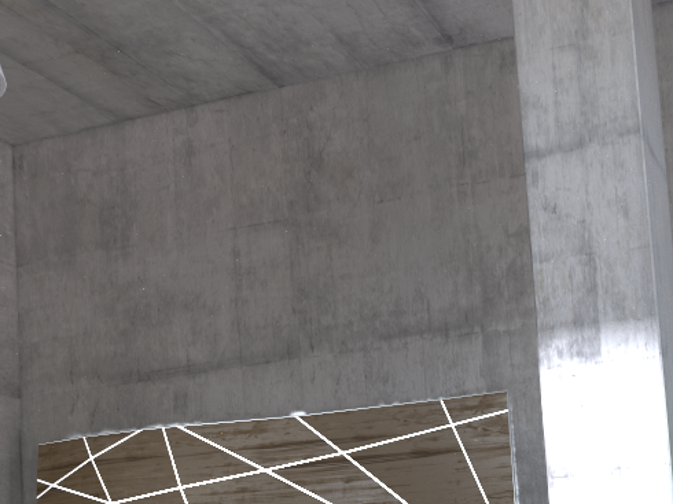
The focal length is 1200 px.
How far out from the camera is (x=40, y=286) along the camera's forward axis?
9.15m

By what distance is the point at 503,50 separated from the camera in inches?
317

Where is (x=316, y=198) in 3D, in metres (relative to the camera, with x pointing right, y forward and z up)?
(-0.13, 8.37, 0.35)

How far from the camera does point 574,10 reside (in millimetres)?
4189

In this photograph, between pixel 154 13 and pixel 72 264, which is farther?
pixel 72 264

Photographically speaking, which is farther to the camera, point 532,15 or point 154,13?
point 154,13

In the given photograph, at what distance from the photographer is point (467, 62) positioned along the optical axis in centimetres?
814

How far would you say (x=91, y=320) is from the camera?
890 centimetres

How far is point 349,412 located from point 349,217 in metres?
1.31

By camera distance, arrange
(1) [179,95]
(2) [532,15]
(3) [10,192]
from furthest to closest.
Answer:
(3) [10,192] → (1) [179,95] → (2) [532,15]

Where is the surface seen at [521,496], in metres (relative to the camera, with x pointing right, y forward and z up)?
(1.14, 7.28, -1.50)

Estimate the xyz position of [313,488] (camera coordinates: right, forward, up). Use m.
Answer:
(-0.16, 7.79, -1.53)

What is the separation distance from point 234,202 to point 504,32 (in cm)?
217

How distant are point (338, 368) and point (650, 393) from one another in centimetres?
437

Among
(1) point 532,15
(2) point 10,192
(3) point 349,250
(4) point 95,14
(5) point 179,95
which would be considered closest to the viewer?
(1) point 532,15

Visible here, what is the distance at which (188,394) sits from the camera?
8.44 m

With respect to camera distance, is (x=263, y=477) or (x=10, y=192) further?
(x=10, y=192)

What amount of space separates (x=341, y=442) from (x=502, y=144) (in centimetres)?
218

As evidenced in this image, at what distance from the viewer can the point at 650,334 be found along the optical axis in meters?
3.81

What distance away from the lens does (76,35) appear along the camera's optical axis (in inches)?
310

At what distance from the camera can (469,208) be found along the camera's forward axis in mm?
7894

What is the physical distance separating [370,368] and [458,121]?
170cm

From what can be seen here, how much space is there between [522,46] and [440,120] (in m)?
3.89
